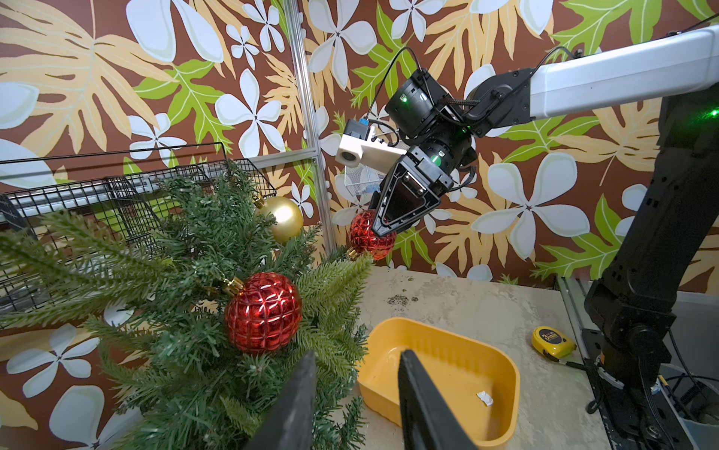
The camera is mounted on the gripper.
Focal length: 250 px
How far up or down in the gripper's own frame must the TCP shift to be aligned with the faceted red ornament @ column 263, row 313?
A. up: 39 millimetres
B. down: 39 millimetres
B
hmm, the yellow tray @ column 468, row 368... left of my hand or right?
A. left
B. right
B
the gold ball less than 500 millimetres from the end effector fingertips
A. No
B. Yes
B
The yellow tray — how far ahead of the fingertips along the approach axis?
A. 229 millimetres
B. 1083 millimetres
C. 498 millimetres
A
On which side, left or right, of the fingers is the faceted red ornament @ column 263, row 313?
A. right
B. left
B
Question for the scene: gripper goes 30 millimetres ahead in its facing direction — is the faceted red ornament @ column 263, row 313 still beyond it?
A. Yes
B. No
A
